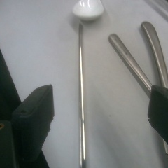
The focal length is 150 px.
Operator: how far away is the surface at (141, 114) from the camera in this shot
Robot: 0.16 m
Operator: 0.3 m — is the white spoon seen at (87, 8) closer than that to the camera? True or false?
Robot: true
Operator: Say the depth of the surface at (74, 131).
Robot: 0.16 m
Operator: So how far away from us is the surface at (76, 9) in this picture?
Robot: 0.22 m
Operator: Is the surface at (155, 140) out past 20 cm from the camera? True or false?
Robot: false
